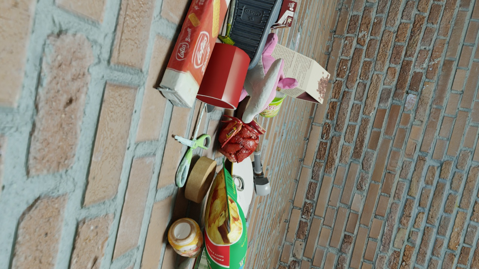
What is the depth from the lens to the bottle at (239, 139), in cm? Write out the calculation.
Edge pixels: (233, 116), (233, 162)
Physical size parallel to the image plane ≈ 10.6 cm
Apparent size = 162 - 116 = 46 px
Focal length ≈ 340 px
Distance = focal length · physical size / apparent size = 340 · 10.6 / 46 = 78.3 cm
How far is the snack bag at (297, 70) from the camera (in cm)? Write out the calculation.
Edge pixels: (272, 54), (329, 79)
Physical size parallel to the image plane ≈ 17.2 cm
Apparent size = √((329 - 272)² + (79 - 54)²) = 62 px
Distance = focal length · physical size / apparent size = 340 · 17.2 / 62 = 94.3 cm
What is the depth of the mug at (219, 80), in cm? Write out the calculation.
Edge pixels: (235, 45), (214, 106)
Physical size parallel to the image plane ≈ 11.9 cm
Apparent size = √((235 - 214)² + (106 - 45)²) = 65 px
Distance = focal length · physical size / apparent size = 340 · 11.9 / 65 = 62.2 cm
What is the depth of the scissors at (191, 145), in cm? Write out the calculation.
Edge pixels: (205, 103), (178, 187)
Physical size parallel to the image plane ≈ 17.0 cm
Apparent size = √((205 - 178)² + (187 - 103)²) = 88 px
Distance = focal length · physical size / apparent size = 340 · 17.0 / 88 = 65.7 cm
